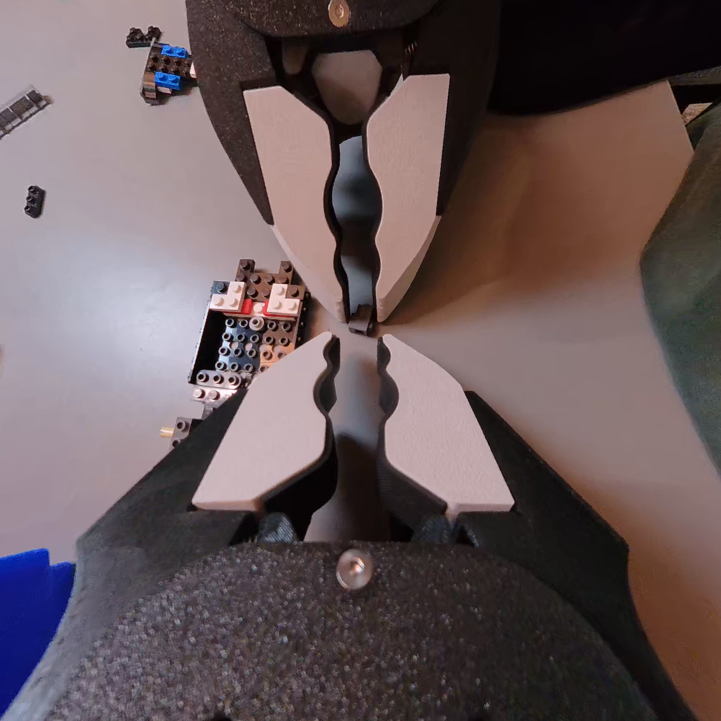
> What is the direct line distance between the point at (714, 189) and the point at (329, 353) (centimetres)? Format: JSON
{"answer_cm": 17.7}
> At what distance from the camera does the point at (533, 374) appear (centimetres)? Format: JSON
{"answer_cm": 14.3}
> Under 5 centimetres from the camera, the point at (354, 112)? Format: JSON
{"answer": false}
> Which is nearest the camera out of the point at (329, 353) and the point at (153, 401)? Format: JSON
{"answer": "point at (329, 353)"}
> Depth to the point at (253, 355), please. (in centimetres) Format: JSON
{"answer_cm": 15.9}
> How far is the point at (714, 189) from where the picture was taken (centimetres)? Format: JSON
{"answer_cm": 12.8}
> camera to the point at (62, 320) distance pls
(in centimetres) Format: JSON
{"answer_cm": 18.1}
